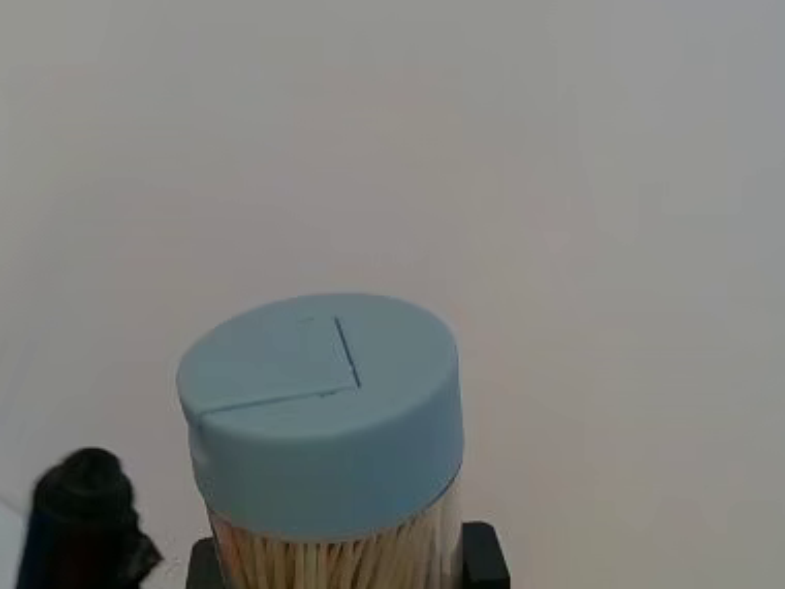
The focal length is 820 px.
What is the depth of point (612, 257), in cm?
32.5
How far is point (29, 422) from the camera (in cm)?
48.0
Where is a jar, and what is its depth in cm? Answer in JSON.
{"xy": [319, 399], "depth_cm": 12.0}
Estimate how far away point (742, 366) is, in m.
0.313
